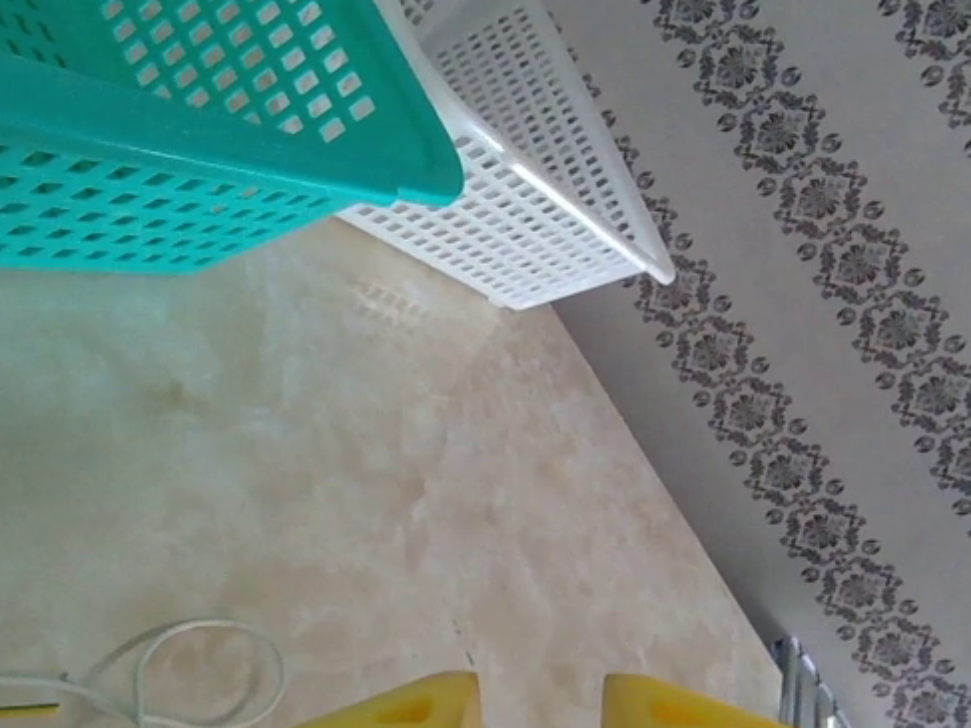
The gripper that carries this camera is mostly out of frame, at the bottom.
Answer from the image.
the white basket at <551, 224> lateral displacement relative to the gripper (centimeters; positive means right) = 0.5
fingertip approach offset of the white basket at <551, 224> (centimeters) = 33.7
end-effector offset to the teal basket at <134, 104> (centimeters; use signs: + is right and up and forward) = (-7.9, 6.2, 9.2)
